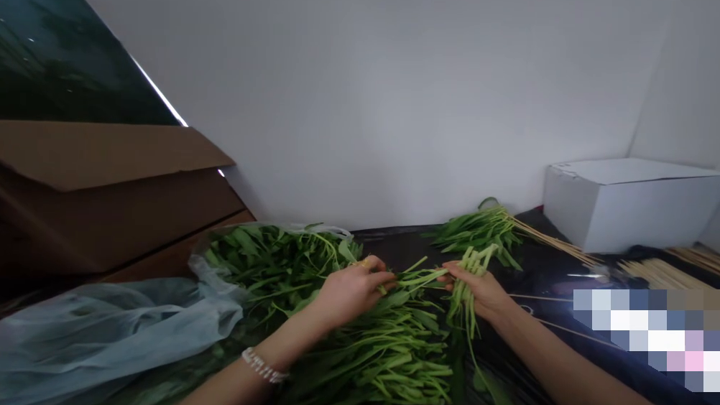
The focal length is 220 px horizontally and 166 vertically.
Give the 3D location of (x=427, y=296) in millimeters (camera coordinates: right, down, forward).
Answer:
(131, 242, 398)

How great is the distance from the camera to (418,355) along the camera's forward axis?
283 mm

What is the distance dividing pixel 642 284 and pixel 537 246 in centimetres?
19.3

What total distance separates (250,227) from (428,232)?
1.572 ft

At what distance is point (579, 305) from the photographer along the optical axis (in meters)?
0.264

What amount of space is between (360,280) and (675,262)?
570mm

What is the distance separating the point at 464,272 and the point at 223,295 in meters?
0.425

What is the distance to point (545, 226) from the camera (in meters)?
0.549

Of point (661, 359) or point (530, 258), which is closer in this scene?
point (661, 359)

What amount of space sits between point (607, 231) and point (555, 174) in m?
0.218

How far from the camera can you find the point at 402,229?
2.469 feet

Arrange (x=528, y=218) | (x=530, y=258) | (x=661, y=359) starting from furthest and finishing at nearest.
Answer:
(x=528, y=218) > (x=530, y=258) > (x=661, y=359)

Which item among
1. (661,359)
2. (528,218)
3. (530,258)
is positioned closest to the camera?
(661,359)

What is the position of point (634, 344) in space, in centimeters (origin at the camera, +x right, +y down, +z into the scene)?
(36.7, 25.5, 21.0)

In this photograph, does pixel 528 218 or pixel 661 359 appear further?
pixel 528 218

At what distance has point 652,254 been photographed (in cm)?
31.7

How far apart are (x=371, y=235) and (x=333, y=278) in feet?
1.549

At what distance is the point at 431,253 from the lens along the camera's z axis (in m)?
0.562

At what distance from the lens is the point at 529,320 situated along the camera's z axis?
0.233 m

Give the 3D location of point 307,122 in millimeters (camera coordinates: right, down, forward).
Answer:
(-272, -596, 1429)

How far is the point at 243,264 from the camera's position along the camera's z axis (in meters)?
0.501

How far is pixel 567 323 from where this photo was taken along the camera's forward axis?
263 millimetres
